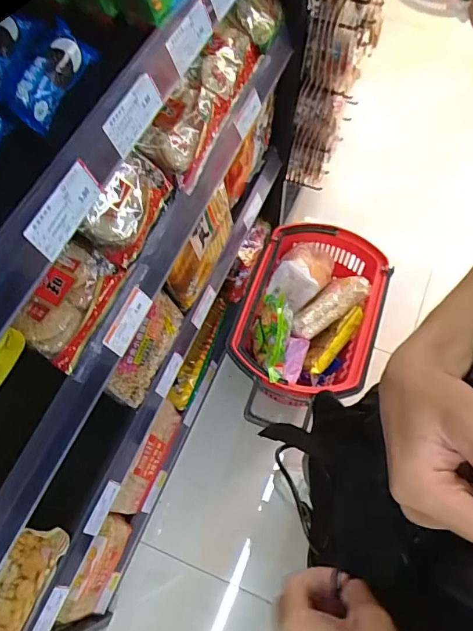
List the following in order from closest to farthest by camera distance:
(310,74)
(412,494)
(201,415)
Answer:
(412,494) < (310,74) < (201,415)

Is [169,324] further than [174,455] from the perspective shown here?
No

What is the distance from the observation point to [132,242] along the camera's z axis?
0.666 m

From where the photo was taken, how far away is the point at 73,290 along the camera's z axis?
62.9 cm

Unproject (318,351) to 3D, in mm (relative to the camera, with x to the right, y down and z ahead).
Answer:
(207, 91, 1161)

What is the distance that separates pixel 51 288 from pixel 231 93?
0.449 m

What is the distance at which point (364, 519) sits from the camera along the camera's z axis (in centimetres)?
36.8

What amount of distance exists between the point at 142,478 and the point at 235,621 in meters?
0.473

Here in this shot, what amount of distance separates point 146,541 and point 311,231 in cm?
93.7

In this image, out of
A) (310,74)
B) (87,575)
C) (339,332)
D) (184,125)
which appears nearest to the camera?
(184,125)

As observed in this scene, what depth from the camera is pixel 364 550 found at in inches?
14.26

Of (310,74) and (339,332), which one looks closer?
(310,74)

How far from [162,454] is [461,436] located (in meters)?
0.995

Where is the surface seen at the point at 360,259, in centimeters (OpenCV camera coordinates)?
(33.3, -15.0, 125.3)

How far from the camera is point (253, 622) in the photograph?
1156 millimetres

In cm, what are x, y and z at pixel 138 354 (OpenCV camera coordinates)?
(-18.1, 7.3, 85.8)

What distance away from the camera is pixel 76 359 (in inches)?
24.00

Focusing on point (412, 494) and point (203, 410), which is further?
point (203, 410)

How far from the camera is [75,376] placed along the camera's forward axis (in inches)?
23.90

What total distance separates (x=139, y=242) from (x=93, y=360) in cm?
18.1

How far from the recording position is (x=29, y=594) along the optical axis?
718mm

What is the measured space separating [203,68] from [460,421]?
717 mm

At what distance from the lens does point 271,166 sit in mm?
1215
